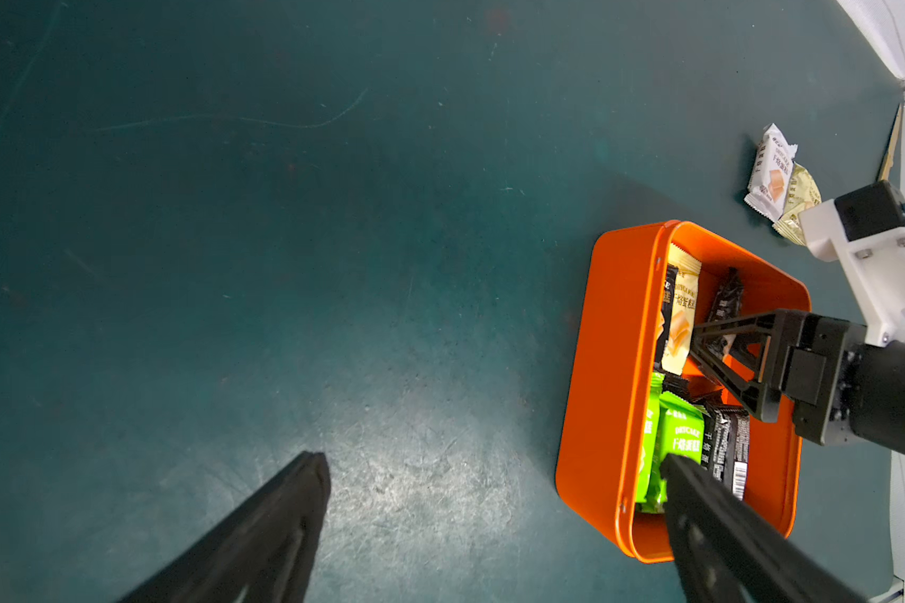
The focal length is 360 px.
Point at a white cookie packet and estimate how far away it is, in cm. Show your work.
Pixel: (773, 163)
Endpoints: (761, 214), (782, 134)
Apparent span = sqrt((782 - 761)^2 + (214 - 134)^2) = 83 px
True span ≈ 8.1 cm
Distance = focal length * true span / apparent span = 360 * 8.1 / 83 = 35.1 cm
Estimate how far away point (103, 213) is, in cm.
13.6
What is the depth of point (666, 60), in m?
0.291
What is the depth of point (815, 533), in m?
0.391
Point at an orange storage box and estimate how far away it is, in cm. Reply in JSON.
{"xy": [601, 440], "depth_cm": 20.5}
